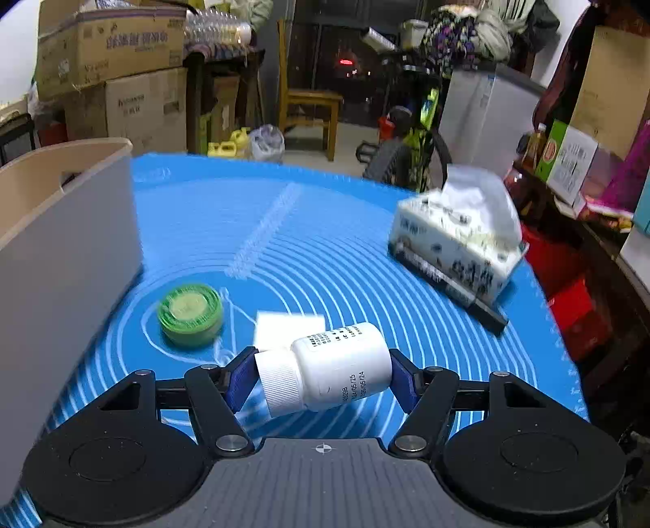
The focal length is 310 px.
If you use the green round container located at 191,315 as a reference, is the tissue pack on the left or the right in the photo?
Right

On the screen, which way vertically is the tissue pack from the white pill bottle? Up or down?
Up

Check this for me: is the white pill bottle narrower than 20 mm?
No

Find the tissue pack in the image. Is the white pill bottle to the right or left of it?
Left

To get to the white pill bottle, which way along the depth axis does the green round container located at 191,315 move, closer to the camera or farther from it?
Closer

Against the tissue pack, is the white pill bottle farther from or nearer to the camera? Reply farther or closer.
Closer

